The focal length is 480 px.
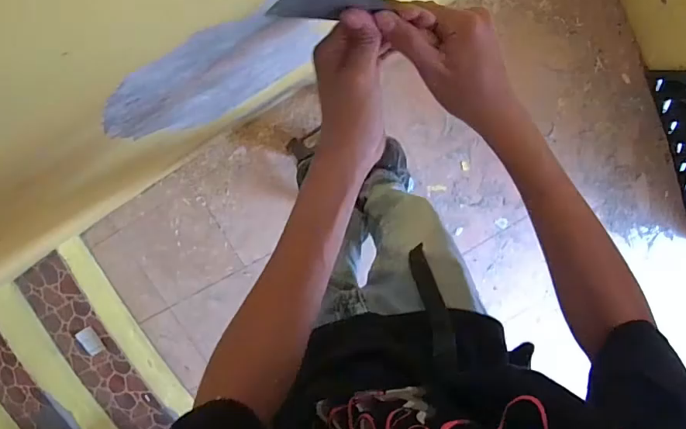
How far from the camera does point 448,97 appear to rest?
13.31 inches

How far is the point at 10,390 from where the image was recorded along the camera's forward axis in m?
1.494

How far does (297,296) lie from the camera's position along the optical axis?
0.359m

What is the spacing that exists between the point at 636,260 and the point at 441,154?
1155mm

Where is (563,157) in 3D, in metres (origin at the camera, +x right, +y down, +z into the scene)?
(0.978, -0.243, 1.923)

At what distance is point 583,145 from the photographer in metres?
1.886

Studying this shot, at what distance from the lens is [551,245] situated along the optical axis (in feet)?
1.193

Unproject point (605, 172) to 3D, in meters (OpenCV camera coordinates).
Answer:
(1.199, -0.182, 1.917)

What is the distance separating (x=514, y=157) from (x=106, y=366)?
1.897 meters

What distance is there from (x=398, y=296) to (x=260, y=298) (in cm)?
25.9

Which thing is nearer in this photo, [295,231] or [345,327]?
[295,231]

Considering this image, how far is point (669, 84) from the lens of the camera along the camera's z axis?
1835 mm

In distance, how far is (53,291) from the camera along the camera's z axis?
165.0cm

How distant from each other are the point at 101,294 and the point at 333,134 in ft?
6.131

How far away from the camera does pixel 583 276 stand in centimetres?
34.2

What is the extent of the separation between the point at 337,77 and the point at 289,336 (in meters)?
0.199

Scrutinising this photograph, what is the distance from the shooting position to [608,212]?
1.956m

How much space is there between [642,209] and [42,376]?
2.921 meters

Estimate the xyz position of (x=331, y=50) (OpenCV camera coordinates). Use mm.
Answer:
(-6, -119, 334)
